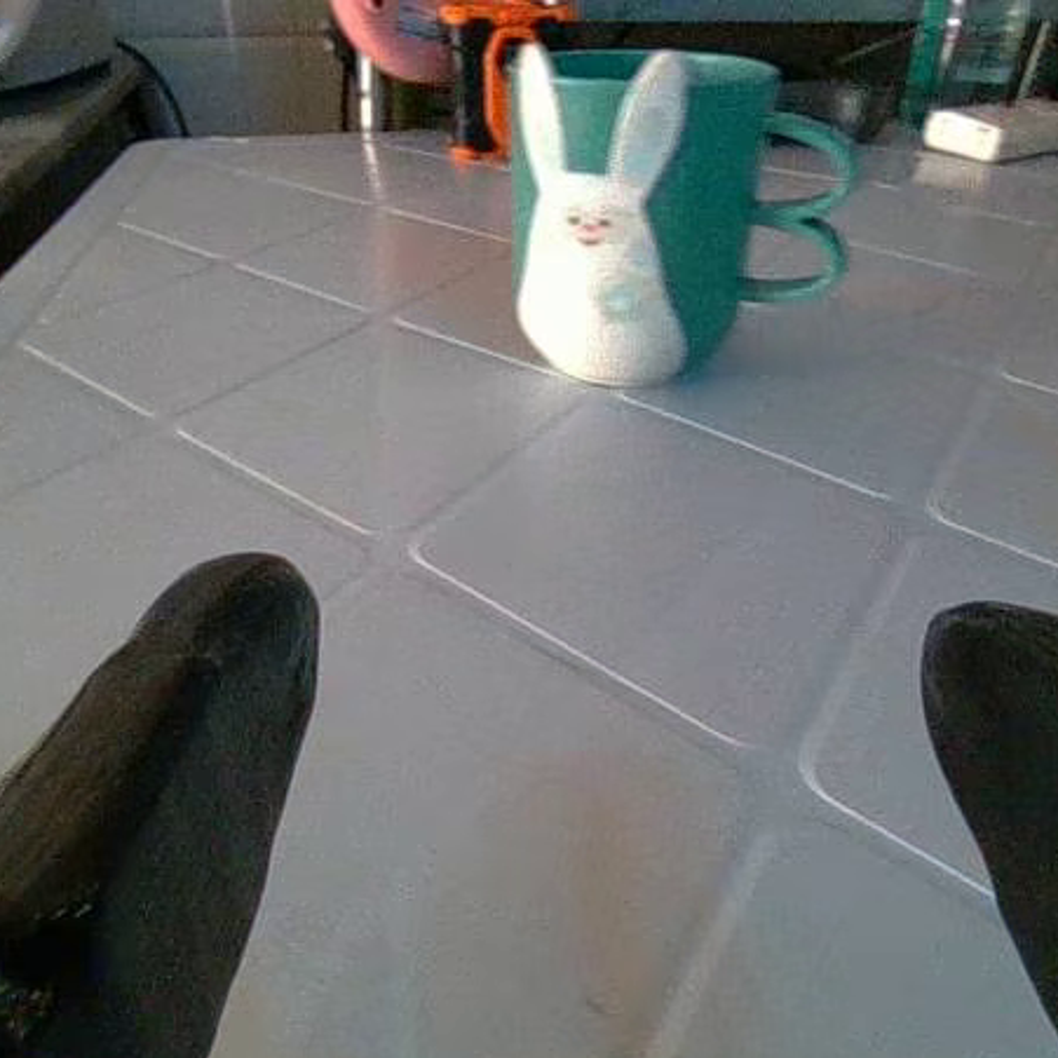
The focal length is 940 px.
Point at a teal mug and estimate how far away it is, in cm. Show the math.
Position in the image: (634, 141)
Edges: (671, 376), (686, 55)
Span in the image = sqrt((686 - 671)^2 + (376 - 55)^2) = 321 px
True span ≈ 9.3 cm
Distance from the camera = focal length * true span / span in the image = 940 * 9.3 / 321 = 27.2 cm
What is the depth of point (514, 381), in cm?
31.0
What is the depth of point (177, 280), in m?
0.394
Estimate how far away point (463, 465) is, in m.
0.265
